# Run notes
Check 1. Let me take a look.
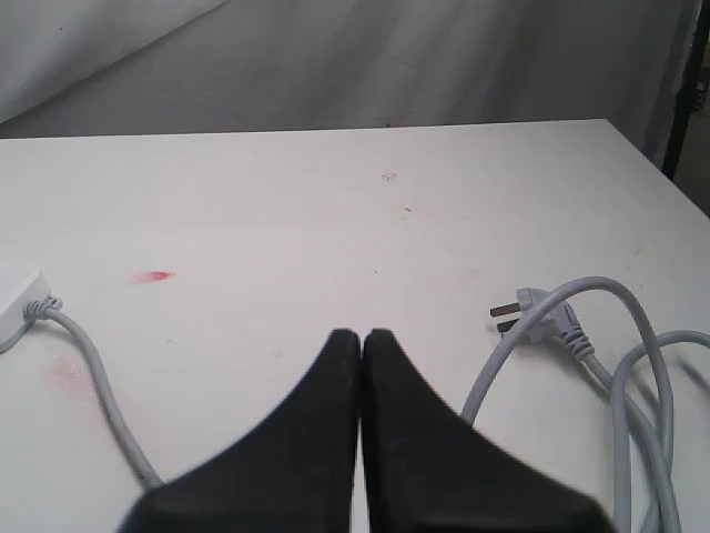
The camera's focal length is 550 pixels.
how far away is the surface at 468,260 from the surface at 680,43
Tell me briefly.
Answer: I get 70.1 cm.
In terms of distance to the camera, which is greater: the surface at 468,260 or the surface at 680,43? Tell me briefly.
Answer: The surface at 680,43, it's more distant.
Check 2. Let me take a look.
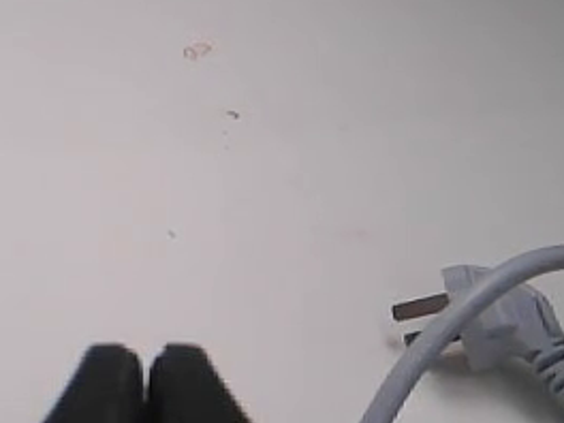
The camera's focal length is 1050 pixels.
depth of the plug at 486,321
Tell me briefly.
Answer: 35.5 cm from the camera.
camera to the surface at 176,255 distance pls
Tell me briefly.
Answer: Around 42.0 cm.
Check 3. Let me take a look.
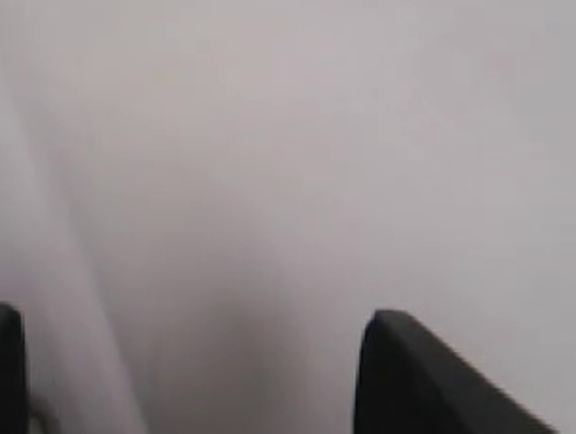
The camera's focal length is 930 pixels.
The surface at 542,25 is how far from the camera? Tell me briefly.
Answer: Maybe 15.8 cm.
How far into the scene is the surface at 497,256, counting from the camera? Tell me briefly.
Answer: Close to 15.0 cm.
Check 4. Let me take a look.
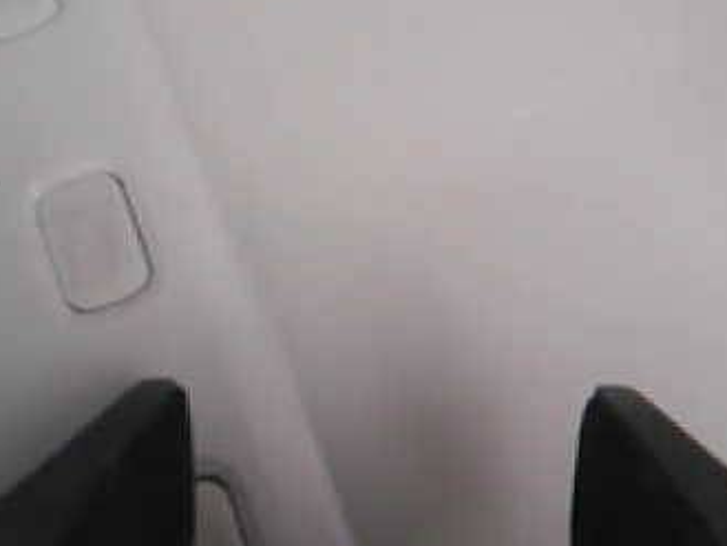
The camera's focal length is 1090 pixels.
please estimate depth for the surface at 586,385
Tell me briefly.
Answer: Around 15.2 cm.
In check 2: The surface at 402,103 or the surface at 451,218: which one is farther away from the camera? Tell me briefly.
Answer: My answer is the surface at 402,103.
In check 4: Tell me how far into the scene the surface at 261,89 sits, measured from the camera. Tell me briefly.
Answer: The depth is 16.5 cm.
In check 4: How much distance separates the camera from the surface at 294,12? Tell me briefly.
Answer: Close to 16.8 cm.
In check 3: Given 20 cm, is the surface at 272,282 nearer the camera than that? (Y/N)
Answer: Y.
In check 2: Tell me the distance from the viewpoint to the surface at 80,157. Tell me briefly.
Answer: 47.3 cm, roughly.
